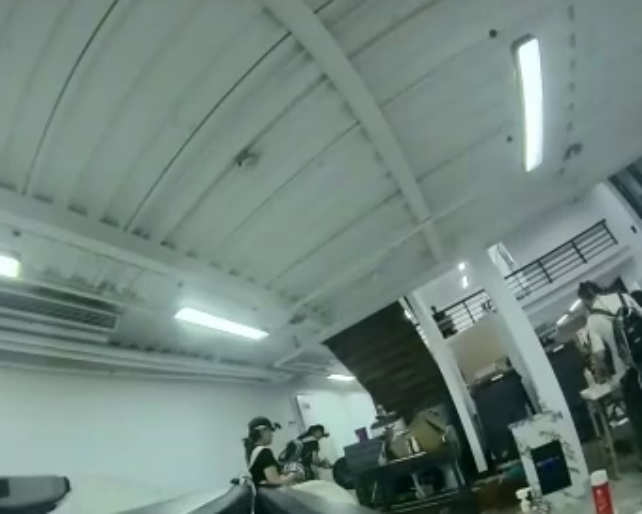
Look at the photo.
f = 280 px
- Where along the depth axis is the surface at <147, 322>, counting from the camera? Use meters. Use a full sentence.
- The depth of the surface at <147, 322> is 2.443 m.
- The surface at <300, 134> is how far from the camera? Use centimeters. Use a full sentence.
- From the viewpoint of this photo, the surface at <300, 134> is 179.4 cm away.
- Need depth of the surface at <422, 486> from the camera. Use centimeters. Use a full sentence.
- The surface at <422, 486> is at a depth of 228.2 cm.
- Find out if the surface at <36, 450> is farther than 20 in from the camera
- yes
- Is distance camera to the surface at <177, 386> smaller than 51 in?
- no
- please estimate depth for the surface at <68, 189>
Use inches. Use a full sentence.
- From where the picture was taken, the surface at <68, 189> is about 52.4 in away.
